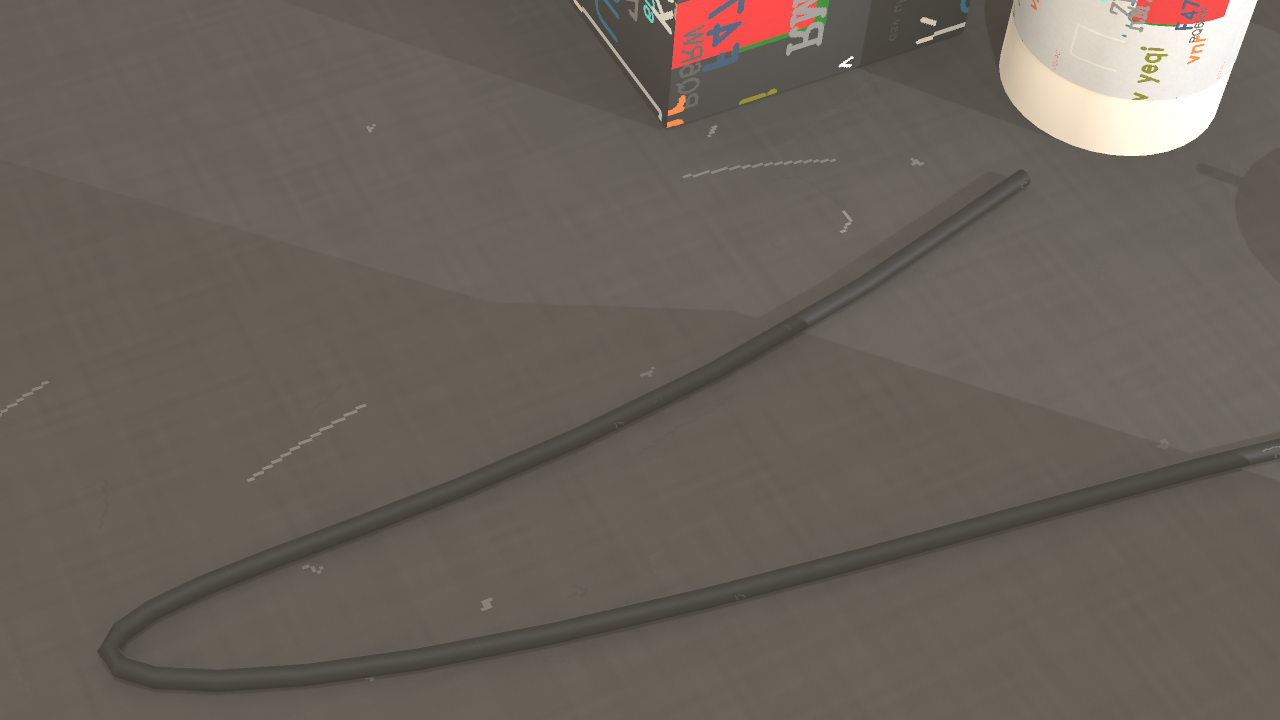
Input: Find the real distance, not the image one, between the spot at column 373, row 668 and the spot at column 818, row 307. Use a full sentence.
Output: The distance from the spot at column 373, row 668 to the spot at column 818, row 307 is 10.8 cm.
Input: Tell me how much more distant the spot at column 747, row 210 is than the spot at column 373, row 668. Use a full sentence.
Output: Depth-wise, the spot at column 747, row 210 exceeds the spot at column 373, row 668 by 7.3 cm.
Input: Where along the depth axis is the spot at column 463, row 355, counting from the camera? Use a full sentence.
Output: The distance between the lens and the spot at column 463, row 355 is 36.6 cm.
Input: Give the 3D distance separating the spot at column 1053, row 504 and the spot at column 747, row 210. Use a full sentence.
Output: Measured point to point, the spot at column 1053, row 504 and the spot at column 747, row 210 are 8.6 cm apart.
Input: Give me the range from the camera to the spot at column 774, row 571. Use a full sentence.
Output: The z-distance from the camera to the spot at column 774, row 571 is 33.5 cm.
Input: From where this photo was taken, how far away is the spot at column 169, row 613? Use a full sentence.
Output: The camera sees the spot at column 169, row 613 at a depth of 32.6 cm.
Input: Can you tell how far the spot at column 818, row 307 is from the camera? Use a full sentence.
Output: The spot at column 818, row 307 has a depth from the camera of 37.3 cm.
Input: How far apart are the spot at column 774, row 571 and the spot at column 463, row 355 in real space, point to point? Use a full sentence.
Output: Measured point to point, the spot at column 774, row 571 and the spot at column 463, row 355 are 7.1 cm apart.
